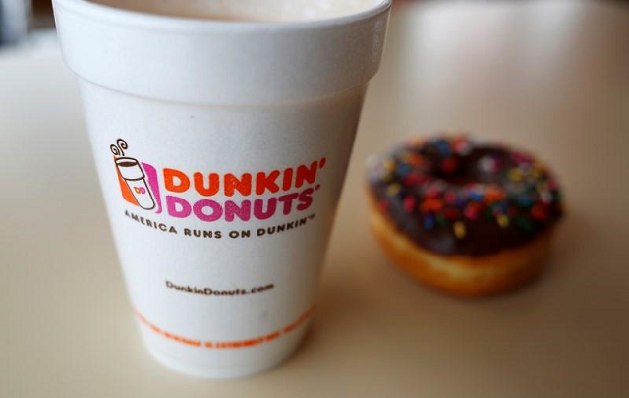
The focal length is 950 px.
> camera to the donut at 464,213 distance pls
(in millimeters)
412
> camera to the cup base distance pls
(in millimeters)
341
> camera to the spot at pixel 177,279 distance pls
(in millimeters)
315
